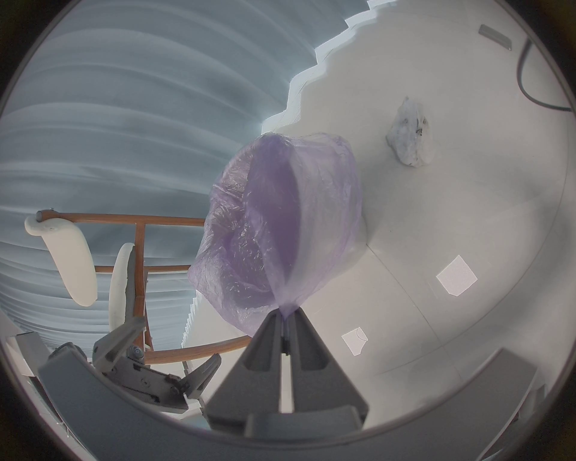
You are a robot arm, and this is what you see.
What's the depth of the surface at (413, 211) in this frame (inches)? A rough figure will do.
Looks like 9 in.
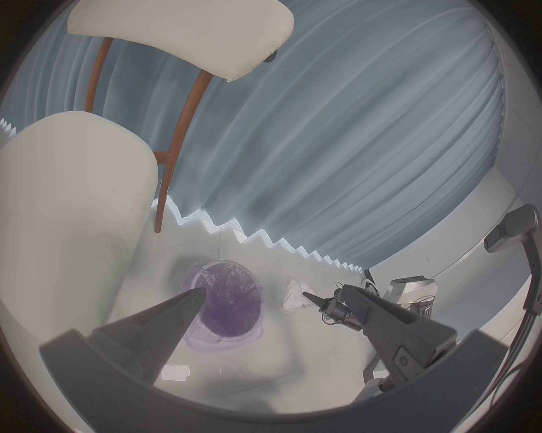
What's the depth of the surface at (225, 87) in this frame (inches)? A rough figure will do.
Looks like 15 in.
